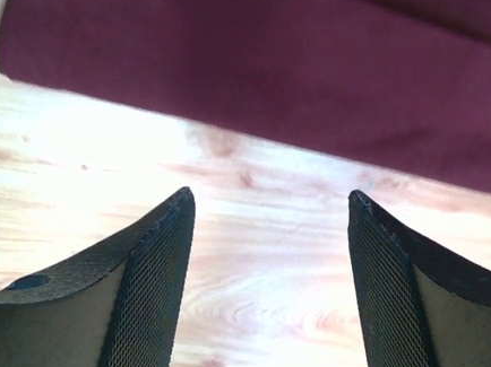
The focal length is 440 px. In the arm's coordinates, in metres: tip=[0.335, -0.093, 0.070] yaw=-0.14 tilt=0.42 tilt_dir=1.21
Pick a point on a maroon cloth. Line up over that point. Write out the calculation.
Maroon cloth: pixel (422, 19)
Spot straight below the gripper: (259, 131)
Offset right in the picture ~ 0.068 m
Offset up in the picture ~ 0.049 m
Picture right, in the arm's axes = (cos(yaw), sin(yaw)) = (cos(-0.14), sin(-0.14)) = (0.990, -0.140)
Picture up, in the arm's axes = (-sin(yaw), cos(yaw)) = (0.140, 0.990)
Move = offset right * picture right + offset up * picture up = 0.068 * (0.990, -0.140) + 0.049 * (0.140, 0.990) = (0.074, 0.039) m
Target = tip + move = (0.335, -0.093) + (0.074, 0.039) = (0.409, -0.054) m
Distance to move = sqrt(0.074**2 + 0.039**2) = 0.084 m
Lined up to begin with (within 0.02 m)? 0.084 >= 0.02, so no
